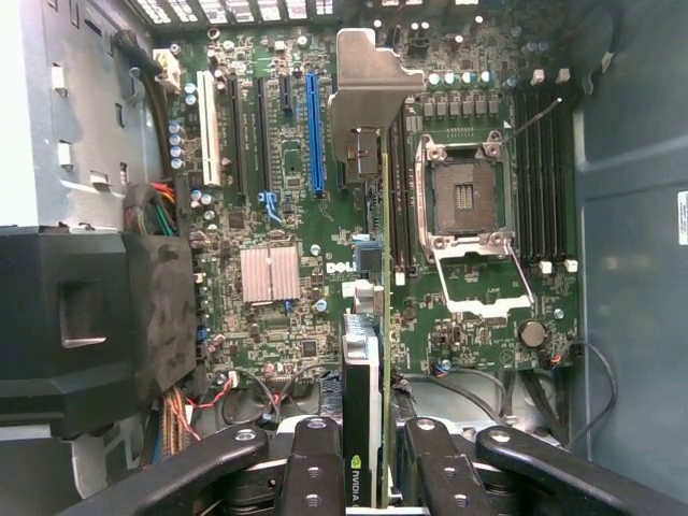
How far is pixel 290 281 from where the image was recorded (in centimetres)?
33.6

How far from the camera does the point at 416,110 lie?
0.335 metres

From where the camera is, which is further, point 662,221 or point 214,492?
point 662,221

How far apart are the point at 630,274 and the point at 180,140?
13.40 inches

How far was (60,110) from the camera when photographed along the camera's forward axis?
0.214 meters

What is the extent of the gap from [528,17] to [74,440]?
41.9cm

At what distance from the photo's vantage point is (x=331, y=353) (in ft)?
1.127

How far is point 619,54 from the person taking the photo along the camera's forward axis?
0.284 m

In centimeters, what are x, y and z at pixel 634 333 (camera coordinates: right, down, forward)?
(19.6, 4.8, 28.1)

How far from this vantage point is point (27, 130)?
0.628 feet

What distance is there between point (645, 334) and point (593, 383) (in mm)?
75

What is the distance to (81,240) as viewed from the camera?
0.203 meters

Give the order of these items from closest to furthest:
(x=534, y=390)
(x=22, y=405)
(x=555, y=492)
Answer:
(x=555, y=492)
(x=22, y=405)
(x=534, y=390)

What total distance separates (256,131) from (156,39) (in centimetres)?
10.6

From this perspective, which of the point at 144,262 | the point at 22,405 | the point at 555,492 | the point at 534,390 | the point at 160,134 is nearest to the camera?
the point at 555,492

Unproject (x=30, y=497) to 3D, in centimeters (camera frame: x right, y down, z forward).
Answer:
(-15.7, 11.8, 21.0)

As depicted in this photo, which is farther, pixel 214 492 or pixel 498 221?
pixel 498 221

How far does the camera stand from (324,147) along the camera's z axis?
0.334m

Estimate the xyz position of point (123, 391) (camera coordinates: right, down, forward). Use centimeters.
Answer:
(-11.5, 6.8, 22.0)

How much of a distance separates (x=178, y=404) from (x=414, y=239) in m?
0.209

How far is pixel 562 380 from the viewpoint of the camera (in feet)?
1.175

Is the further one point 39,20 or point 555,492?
point 39,20

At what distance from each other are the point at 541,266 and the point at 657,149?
10.9cm
